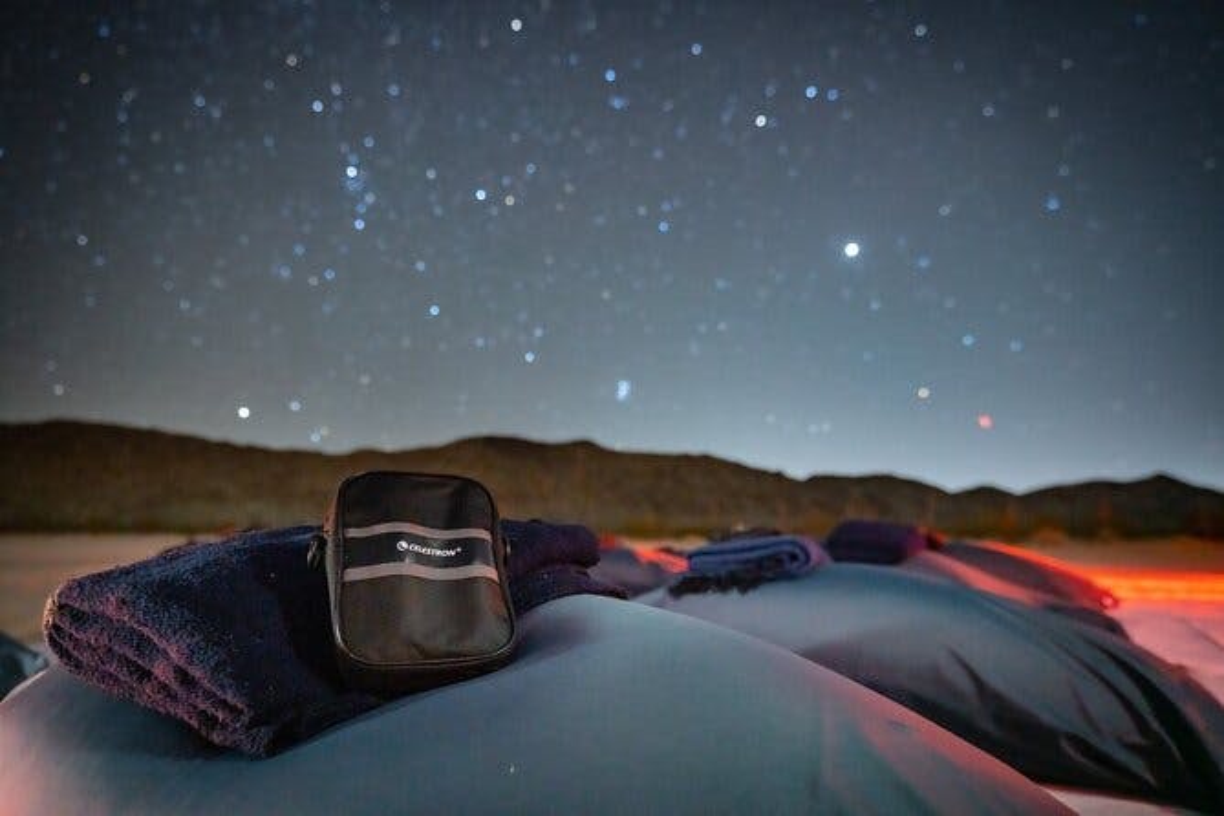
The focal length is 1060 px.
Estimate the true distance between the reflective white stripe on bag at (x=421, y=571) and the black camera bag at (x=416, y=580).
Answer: 0.5 inches
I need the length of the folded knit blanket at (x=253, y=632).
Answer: 21.1 inches
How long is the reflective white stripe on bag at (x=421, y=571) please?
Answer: 6.0 inches
